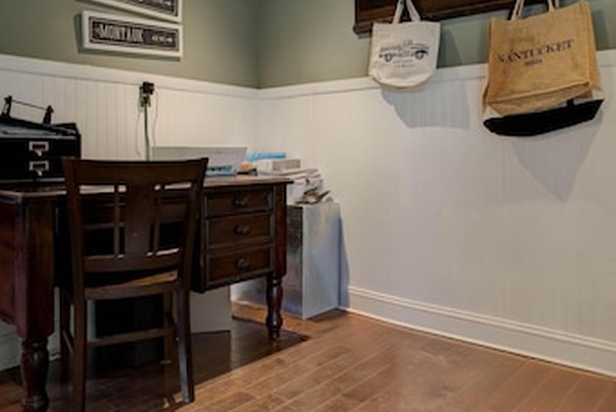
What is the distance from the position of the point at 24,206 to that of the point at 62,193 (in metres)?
0.12

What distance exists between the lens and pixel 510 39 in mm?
2370

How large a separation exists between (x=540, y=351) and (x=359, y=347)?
828mm

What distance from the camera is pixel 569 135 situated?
7.74ft

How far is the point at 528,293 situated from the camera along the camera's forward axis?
8.29 feet

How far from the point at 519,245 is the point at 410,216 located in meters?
0.58

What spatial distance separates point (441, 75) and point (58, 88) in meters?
1.89

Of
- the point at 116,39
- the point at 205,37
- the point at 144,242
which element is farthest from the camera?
the point at 205,37

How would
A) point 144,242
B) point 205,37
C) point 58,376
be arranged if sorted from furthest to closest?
point 205,37 → point 58,376 → point 144,242

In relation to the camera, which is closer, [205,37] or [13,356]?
[13,356]

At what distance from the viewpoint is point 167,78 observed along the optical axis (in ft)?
9.67

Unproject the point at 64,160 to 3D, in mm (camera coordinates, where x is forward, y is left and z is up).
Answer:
(1636, 776, 145)

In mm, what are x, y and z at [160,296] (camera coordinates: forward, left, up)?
(2385, 677, -409)

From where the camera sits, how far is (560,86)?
2.22m

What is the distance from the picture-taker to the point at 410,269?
9.54 ft

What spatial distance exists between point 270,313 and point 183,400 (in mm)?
741

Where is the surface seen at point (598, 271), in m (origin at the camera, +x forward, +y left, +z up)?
(2.34, -1.25, -0.28)

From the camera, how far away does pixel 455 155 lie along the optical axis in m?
2.70

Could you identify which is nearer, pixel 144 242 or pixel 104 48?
pixel 144 242

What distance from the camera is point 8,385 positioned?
83.1 inches

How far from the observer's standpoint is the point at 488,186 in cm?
260

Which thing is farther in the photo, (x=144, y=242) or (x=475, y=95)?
(x=475, y=95)

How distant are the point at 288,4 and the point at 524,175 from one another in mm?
1832
